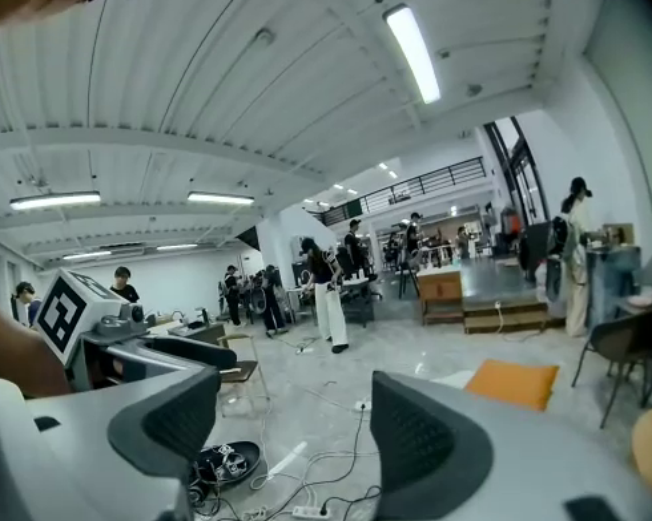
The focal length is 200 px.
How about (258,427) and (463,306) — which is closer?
(258,427)

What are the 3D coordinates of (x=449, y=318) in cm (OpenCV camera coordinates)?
(175.2, 76.6, 263.8)

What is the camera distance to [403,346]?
2.272 metres

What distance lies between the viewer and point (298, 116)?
209.7 cm

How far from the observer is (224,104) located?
5.116ft

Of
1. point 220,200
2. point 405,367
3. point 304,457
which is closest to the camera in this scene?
point 304,457

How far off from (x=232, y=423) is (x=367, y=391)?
1.179 metres

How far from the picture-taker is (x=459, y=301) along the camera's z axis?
263.7cm

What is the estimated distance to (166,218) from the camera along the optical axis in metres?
3.591

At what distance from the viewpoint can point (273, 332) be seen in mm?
3700

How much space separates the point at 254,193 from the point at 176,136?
2225 millimetres

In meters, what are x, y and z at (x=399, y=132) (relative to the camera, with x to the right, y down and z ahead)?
(1.178, -1.945, 2.842)

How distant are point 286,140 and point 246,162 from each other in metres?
0.616

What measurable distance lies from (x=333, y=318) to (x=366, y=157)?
104.76 inches

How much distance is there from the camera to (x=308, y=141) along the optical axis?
2.653 meters

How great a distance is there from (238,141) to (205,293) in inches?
157.38

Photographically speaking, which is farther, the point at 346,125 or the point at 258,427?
the point at 346,125

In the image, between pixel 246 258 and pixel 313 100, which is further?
pixel 246 258

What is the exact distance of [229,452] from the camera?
82.8cm

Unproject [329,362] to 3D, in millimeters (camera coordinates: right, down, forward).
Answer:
(71, 1183, 2195)

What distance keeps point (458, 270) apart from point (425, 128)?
202.3cm

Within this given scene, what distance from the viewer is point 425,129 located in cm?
263.6

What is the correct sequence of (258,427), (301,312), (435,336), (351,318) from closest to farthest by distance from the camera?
(258,427), (435,336), (351,318), (301,312)
